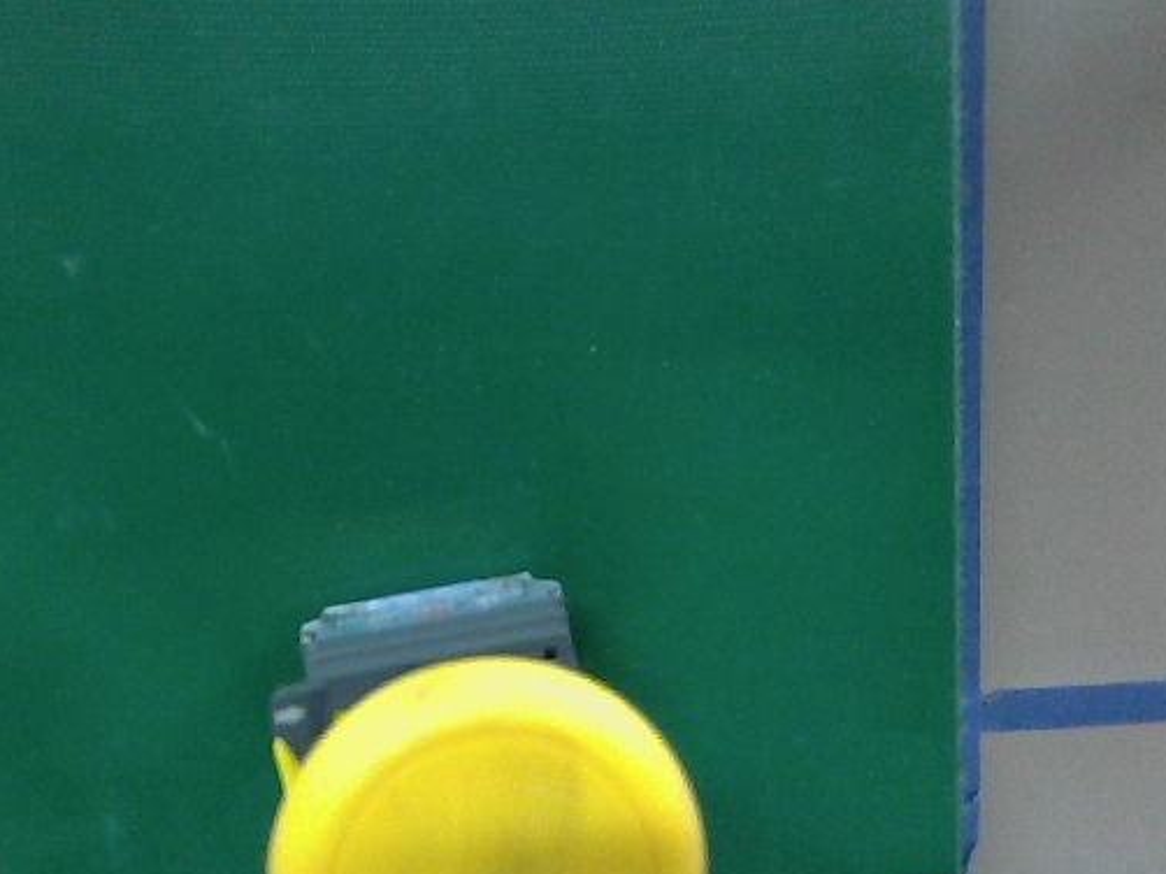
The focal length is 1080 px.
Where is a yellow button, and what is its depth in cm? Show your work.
Location: (488, 865)
Endpoints: (268, 867), (704, 867)
Size in pixels = 704 − 268 = 436 px
Physical size ≈ 5.3 cm
Depth = focal length × physical size / size in pixels = 1080 × 5.3 / 436 = 13.1 cm
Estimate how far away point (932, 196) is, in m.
0.161
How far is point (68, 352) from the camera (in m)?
0.152
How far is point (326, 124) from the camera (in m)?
0.153
